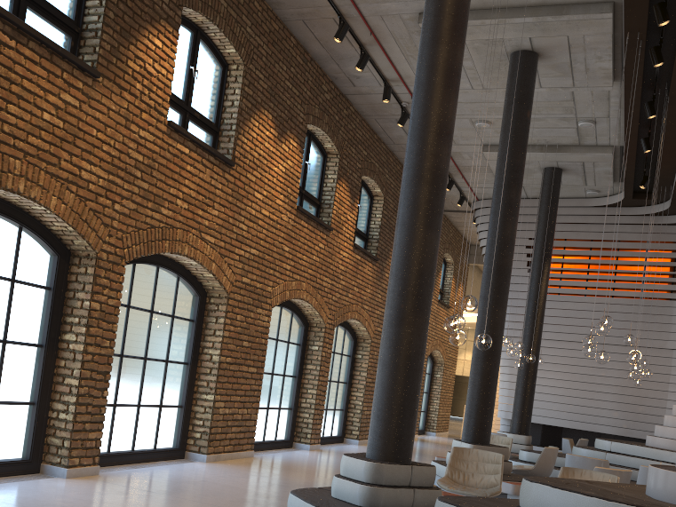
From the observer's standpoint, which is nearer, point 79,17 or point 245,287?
point 79,17

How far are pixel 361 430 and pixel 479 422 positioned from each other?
630 centimetres

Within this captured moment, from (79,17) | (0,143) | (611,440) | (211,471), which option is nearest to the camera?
(0,143)

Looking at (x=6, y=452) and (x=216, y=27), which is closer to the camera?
(x=6, y=452)

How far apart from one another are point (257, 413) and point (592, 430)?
31.0 feet

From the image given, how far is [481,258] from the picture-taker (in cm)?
2554

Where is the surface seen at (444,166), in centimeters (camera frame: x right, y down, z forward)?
(86, -70, 659)

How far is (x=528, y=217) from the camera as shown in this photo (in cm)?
1910

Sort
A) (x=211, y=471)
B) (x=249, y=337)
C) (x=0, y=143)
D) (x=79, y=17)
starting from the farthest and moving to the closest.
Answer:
(x=249, y=337) → (x=211, y=471) → (x=79, y=17) → (x=0, y=143)

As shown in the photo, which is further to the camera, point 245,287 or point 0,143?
point 245,287

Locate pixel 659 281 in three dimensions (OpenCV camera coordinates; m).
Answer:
(6.92, 0.63, 17.45)

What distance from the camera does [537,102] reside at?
13.2 metres

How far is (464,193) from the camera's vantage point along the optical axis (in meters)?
19.4

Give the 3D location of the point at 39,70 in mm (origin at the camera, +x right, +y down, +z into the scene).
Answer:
(-2558, -1559, 6804)

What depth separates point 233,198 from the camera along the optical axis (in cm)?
1028

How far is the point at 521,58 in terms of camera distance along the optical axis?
1107cm

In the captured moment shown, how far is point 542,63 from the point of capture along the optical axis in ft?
37.5

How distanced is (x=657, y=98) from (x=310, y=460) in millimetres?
7528

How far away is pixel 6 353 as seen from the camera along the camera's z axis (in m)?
7.01

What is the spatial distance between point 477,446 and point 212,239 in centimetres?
430

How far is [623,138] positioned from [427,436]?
36.6ft

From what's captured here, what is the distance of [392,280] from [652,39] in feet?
20.0

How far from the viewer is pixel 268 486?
8.64 meters
